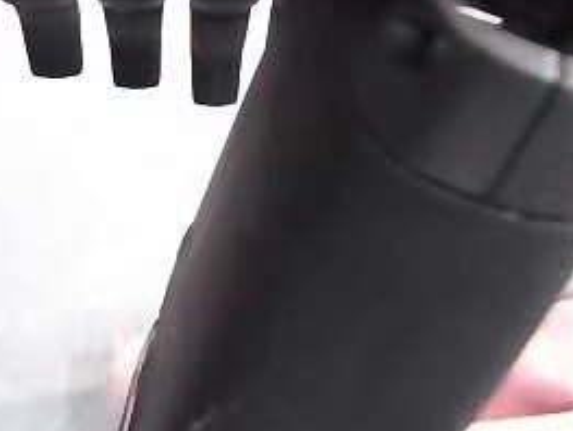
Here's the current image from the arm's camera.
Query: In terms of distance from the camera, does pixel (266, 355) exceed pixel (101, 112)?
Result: no
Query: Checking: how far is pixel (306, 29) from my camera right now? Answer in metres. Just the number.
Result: 0.057
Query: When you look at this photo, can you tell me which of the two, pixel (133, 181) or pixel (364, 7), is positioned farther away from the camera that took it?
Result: pixel (133, 181)
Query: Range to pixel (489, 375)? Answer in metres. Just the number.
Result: 0.070
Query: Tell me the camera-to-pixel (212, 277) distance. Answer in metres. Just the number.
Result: 0.071
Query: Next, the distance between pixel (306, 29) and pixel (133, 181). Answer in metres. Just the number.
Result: 0.491
